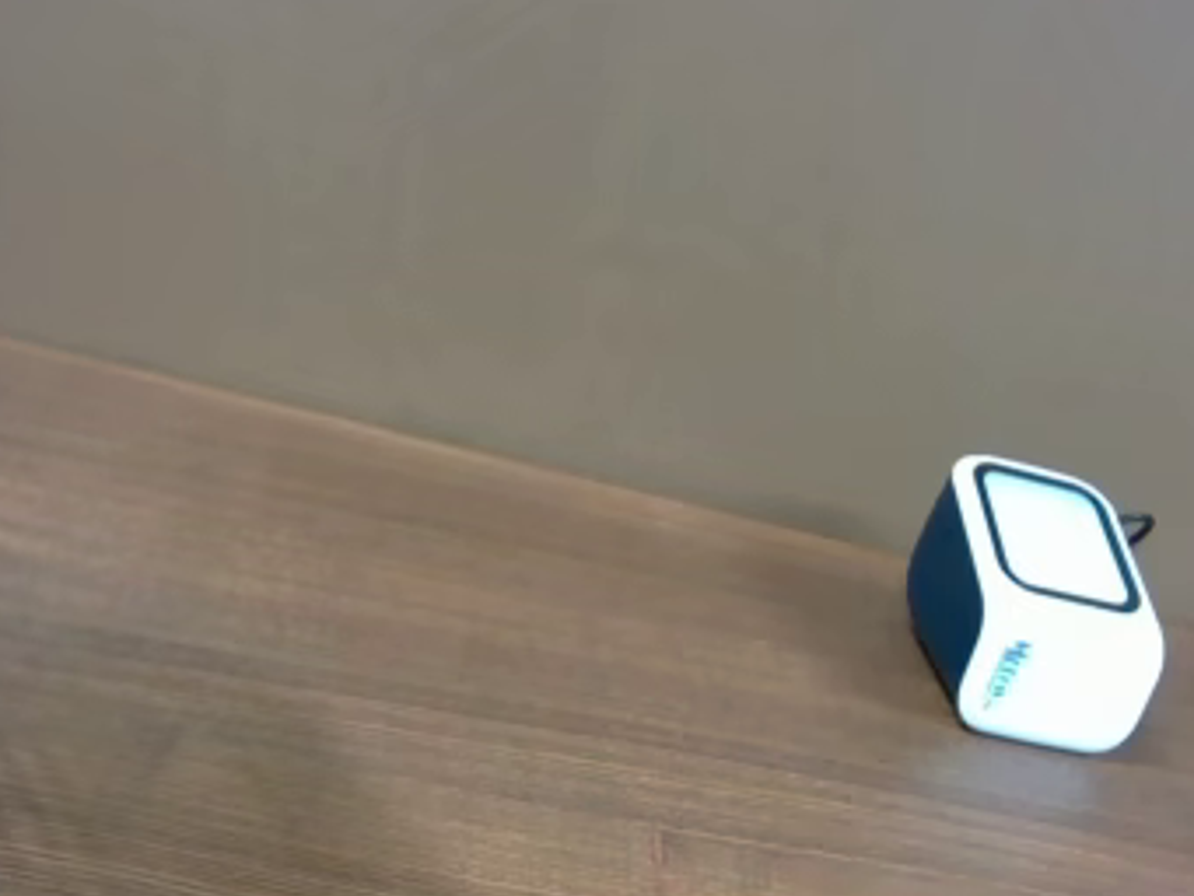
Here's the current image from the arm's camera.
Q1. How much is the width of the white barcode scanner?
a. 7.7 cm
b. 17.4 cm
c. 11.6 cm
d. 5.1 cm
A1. c

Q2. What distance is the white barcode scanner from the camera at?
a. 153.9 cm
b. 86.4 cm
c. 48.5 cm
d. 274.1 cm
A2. c

